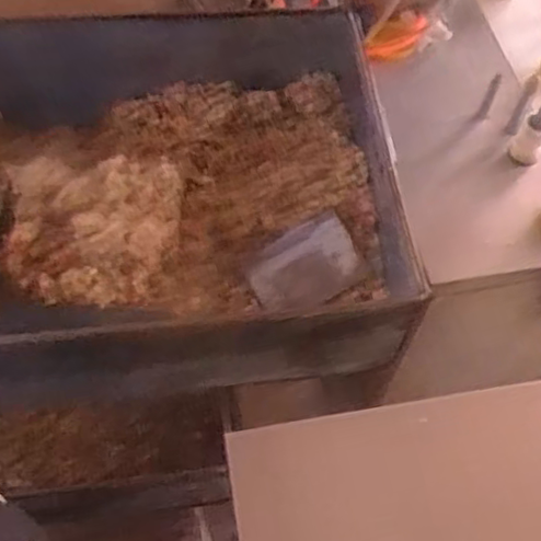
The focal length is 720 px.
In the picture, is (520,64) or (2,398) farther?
(520,64)

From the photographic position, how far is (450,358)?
1.190 metres

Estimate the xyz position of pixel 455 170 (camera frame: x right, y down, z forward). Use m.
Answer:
(0.288, -0.156, 1.105)

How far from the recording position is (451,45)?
128.6 cm

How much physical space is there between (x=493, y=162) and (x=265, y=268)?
472mm

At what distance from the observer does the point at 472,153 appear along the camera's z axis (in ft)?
3.708

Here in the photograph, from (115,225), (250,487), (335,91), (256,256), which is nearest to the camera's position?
(250,487)

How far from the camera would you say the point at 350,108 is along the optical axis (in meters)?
1.021

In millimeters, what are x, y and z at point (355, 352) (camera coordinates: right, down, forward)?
(98, 94, 821)

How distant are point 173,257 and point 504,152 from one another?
607 mm

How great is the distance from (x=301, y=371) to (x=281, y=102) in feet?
1.267

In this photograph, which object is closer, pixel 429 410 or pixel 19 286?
pixel 429 410

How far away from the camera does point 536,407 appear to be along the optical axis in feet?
2.106

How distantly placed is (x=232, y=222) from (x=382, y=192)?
0.651 feet

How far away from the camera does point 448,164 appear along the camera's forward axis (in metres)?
1.102

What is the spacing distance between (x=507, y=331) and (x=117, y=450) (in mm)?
622

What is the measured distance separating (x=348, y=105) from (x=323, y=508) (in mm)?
614

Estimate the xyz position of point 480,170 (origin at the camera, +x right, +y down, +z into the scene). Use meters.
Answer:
(0.335, -0.160, 1.129)

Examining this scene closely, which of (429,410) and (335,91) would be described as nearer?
(429,410)

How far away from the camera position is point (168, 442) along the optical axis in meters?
0.938

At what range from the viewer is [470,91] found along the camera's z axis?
1.317m

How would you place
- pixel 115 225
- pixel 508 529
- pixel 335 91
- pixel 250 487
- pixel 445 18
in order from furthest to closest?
pixel 445 18 → pixel 335 91 → pixel 115 225 → pixel 508 529 → pixel 250 487

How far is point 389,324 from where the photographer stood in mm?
778
